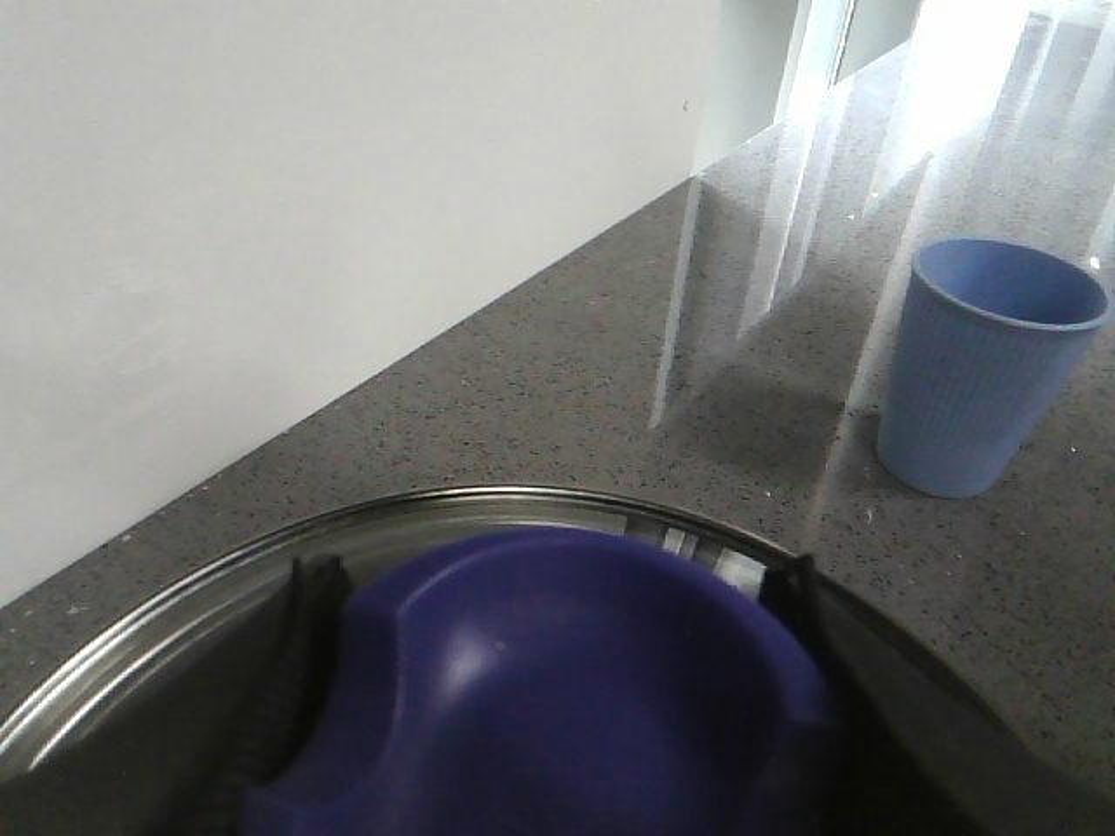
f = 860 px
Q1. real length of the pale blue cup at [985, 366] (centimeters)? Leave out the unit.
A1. 11.9

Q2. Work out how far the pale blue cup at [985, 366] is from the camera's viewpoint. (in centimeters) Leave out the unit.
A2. 36.3

